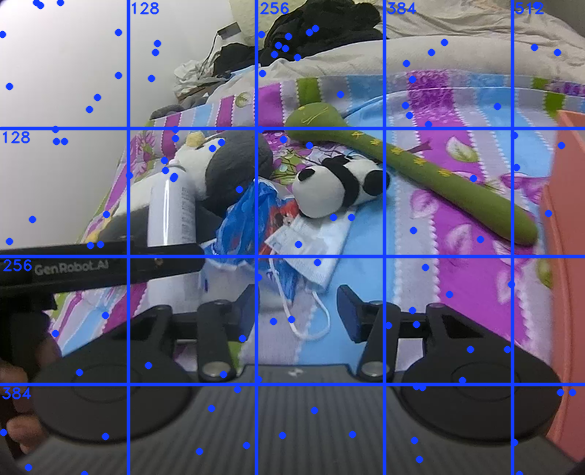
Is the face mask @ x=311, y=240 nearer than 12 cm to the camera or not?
No

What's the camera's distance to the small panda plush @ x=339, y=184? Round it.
Roughly 29 cm

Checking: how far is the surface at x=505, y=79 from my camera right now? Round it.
Roughly 32 cm

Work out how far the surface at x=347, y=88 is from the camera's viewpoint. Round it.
Roughly 47 cm

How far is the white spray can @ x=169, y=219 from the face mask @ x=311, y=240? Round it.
Roughly 16 cm

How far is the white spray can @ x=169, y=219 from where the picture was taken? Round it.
Roughly 28 cm

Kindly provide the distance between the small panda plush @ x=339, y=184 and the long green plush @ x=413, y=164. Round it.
Roughly 9 cm

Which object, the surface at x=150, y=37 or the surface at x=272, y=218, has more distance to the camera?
The surface at x=150, y=37

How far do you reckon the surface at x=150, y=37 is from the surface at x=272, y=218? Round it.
Roughly 183 cm

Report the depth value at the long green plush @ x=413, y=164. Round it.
Roughly 29 cm

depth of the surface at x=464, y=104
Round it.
Roughly 35 cm

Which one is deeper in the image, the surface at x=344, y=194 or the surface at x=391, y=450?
The surface at x=344, y=194

